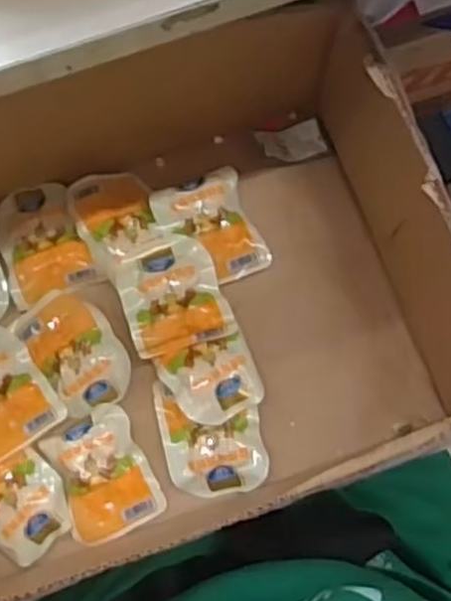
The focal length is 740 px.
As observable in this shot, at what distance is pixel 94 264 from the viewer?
56.0cm

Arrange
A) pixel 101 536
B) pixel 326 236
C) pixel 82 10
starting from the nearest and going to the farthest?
pixel 82 10, pixel 101 536, pixel 326 236

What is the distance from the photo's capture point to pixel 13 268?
0.561 metres

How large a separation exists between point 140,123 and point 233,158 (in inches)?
3.42

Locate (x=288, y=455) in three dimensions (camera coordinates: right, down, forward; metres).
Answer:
(0.047, 0.117, 0.560)

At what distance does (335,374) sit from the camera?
0.577 m

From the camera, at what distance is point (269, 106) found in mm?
606

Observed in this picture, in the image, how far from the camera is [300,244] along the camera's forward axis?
59.3 centimetres

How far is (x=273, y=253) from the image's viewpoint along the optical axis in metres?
0.589

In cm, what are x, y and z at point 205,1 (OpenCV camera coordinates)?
(-1.0, -13.8, 34.6)

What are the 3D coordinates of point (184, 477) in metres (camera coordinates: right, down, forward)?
(-0.030, 0.129, 0.537)

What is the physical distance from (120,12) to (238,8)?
0.181 feet

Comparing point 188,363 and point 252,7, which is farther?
point 188,363

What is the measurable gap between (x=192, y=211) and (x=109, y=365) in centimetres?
13.3

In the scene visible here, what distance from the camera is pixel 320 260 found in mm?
591

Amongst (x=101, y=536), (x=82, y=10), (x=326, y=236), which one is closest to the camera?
(x=82, y=10)

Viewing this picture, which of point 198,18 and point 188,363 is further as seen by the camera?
point 188,363

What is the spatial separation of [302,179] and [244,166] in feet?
0.157

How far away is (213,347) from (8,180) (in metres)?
0.202

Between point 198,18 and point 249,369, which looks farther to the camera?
point 249,369

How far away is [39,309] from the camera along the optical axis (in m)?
0.561

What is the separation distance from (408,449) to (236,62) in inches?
12.42

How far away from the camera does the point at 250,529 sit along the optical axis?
46.1 centimetres
